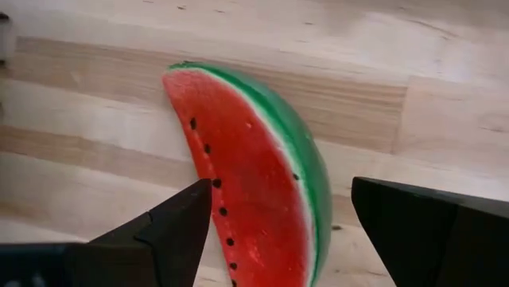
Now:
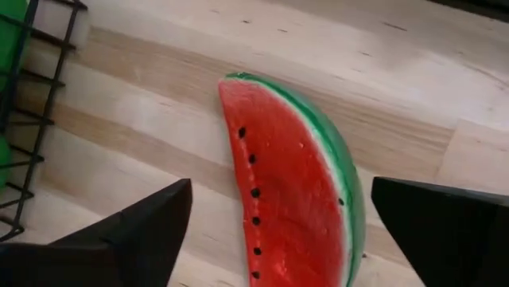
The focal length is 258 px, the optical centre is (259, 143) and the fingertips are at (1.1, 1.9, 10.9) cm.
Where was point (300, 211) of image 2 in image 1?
[260, 193]
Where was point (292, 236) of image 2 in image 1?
[257, 220]
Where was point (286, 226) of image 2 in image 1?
[250, 210]
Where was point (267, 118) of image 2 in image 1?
[212, 103]
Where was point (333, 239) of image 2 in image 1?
[294, 215]
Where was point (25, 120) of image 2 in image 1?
out of view
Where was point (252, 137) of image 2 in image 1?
[203, 127]
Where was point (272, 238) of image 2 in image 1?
[240, 226]
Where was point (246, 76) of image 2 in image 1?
[188, 64]
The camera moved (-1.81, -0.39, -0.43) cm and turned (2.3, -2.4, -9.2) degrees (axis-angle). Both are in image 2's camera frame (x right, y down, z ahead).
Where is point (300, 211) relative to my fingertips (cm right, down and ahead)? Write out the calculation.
Match in image 1: (260, 193)
Lens distortion: small
With the camera's turn undone = (260, 193) rotated by (-2.3, 2.4, 9.2) degrees = (262, 204)
Shift in x = 262 - 300 = -38 px
Pixels from centre = 262 - 259 = 3 px
Depth = (focal length × move right - pixels from centre × move ahead) / shift = (258 × (-1.81) - 3 × (-0.43)) / (-38) = (-466.98 - (-1.29)) / (-38) = -465.69 / (-38) = 12.3 cm
Right of the camera = (x - centre x) × depth / focal length = (300 - 259) × 12.3 / 258 = 2.0 cm
Down from the camera = (y - centre y) × depth / focal length = (211 - 143) × 12.3 / 258 = 3.2 cm
Offset = (right, down, depth) - fingertips = (2.0, 3.2, 12.3) - (1.1, 1.9, 10.9) = (0.9, 1.3, 1.4) cm
Between the fingers? maybe
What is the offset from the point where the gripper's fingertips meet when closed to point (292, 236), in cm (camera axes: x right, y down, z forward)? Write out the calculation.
Match in image 1: (257, 220)
Lens distortion: small
With the camera's turn undone = (257, 220) rotated by (-2.3, 2.4, 9.2) degrees = (255, 231)
Shift in x = 255 - 292 = -37 px
Pixels from centre = 255 - 259 = -4 px
Depth = (focal length × move right - pixels from centre × move ahead) / shift = (258 × (-1.81) - (-4) × (-0.43)) / (-37) = (-466.98 - 1.72) / (-37) = -468.7 / (-37) = 12.7 cm
Right of the camera = (x - centre x) × depth / focal length = (292 - 259) × 12.7 / 258 = 1.6 cm
Down from the camera = (y - centre y) × depth / focal length = (236 - 143) × 12.7 / 258 = 4.6 cm
Offset = (right, down, depth) - fingertips = (1.6, 4.6, 12.7) - (1.1, 1.9, 10.9) = (0.5, 2.7, 1.8) cm
Between the fingers? no
